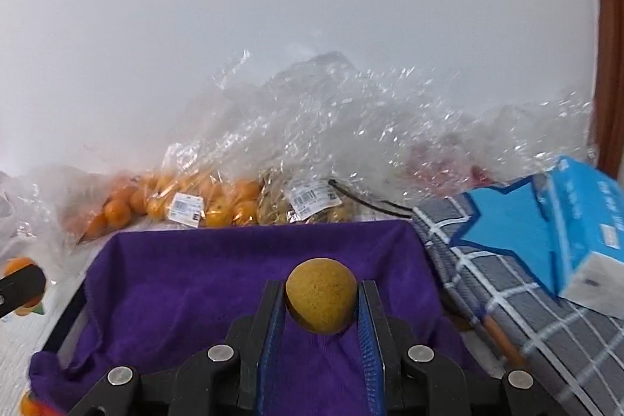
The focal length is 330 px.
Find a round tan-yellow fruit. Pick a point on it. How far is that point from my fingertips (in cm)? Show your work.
Where the fingertips would meet: pixel (323, 297), depth ≈ 12.9 cm
Round tan-yellow fruit: pixel (321, 296), depth ≈ 10.8 cm
Ahead = object depth - fingertip depth = 10.8 - 12.9 = -2.1 cm
Right of the fingertips ≈ -0.1 cm
Down from the fingertips ≈ -0.7 cm
Distance = √(ahead² + right² + down²) = √((-2.1)² + (-0.1)² + (-0.7)²) = 2.2 cm
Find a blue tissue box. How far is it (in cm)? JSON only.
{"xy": [596, 233], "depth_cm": 19.2}
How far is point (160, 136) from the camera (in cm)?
45.4
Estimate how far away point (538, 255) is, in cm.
25.1
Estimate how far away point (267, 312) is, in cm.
9.6
